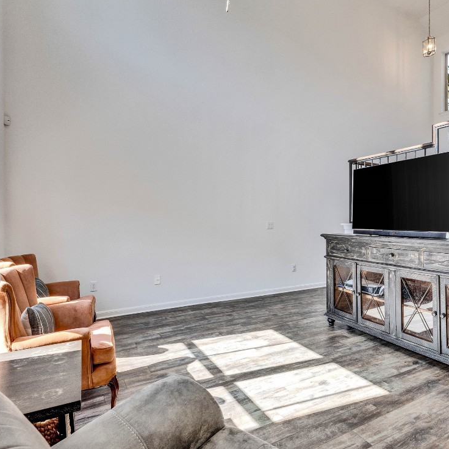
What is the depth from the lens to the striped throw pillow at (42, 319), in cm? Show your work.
Edge pixels: (38, 303), (45, 334)
Real span across the line of sight ≈ 21.4 cm
Apparent span = √((45 - 38)² + (334 - 303)²) = 32 px
Focal length ≈ 320 px
Distance = focal length · real span / apparent span = 320 · 21.4 / 32 = 214.0 cm
